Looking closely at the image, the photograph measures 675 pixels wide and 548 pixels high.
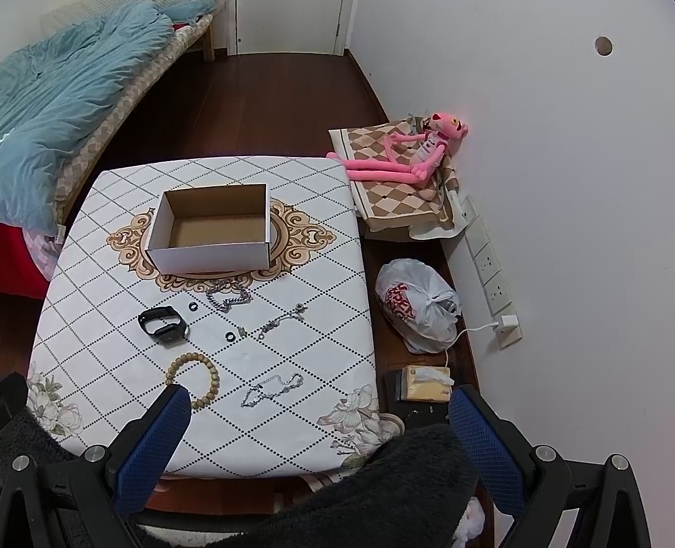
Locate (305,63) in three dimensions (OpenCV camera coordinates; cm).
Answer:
(-21.0, -160.8, 193.7)

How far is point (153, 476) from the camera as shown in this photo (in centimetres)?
6.5

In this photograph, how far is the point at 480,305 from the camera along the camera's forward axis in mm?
805

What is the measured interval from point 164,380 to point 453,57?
1.148 m

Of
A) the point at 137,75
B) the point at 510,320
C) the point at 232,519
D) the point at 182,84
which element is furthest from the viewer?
the point at 182,84

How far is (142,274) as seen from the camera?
0.425 metres

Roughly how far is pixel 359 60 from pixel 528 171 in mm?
1782

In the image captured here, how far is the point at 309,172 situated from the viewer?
1.935 ft

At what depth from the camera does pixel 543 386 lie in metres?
0.541

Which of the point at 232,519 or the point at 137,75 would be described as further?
the point at 137,75

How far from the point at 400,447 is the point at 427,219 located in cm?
68.7

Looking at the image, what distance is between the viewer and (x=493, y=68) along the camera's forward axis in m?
0.617

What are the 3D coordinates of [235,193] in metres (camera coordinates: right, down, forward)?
(-0.162, -0.132, 0.467)

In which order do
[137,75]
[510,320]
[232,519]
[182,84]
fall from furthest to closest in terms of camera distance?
[182,84], [137,75], [510,320], [232,519]

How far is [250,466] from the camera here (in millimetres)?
317

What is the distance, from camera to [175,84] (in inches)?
63.31

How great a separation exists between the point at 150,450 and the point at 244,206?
0.470m

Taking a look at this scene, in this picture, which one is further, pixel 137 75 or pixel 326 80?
pixel 326 80

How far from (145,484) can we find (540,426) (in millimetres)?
749

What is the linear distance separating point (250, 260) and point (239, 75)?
1932mm

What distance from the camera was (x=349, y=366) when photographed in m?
0.404

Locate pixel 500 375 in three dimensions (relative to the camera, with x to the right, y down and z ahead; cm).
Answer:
(43.2, 25.4, 69.7)

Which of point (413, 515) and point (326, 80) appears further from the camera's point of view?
point (326, 80)
